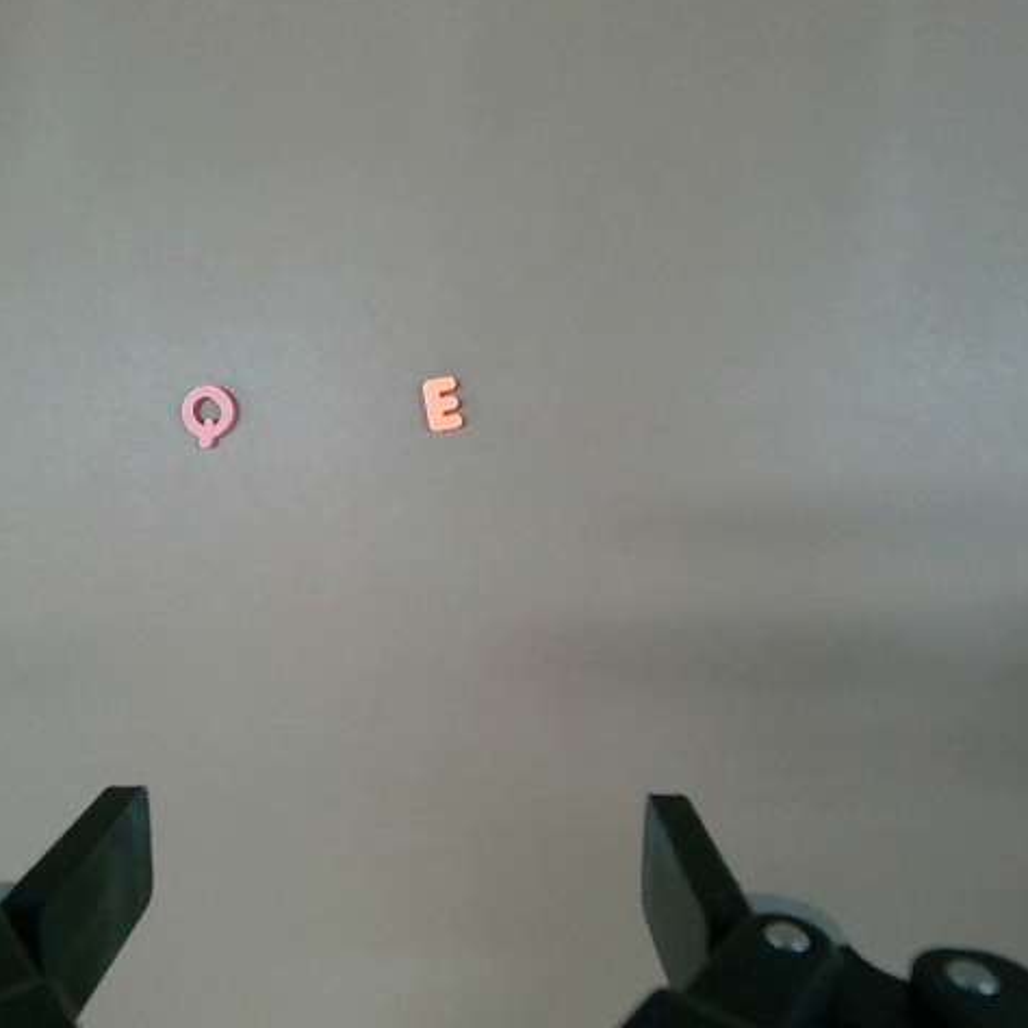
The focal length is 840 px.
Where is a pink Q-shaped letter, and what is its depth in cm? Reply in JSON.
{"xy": [207, 430], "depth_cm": 52.2}
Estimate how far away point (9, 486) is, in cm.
53.5
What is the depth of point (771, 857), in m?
0.531
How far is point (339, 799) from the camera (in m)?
0.541
